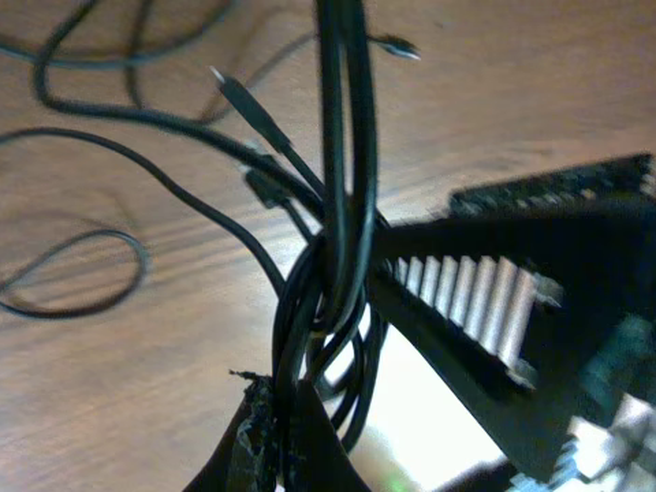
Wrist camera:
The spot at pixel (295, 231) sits 30.7cm from the camera.
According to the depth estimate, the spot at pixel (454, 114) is 34.7cm from the camera.
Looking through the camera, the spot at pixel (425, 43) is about 32.1cm away.
